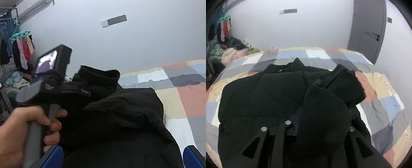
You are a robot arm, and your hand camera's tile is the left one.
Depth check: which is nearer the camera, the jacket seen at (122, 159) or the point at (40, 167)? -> point at (40, 167)
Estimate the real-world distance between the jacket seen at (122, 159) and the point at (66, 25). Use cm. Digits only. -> 212.2
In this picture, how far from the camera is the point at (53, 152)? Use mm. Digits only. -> 98
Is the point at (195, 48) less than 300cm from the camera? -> yes
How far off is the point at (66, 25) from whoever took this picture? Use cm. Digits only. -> 202.1
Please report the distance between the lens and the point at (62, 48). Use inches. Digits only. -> 9.7
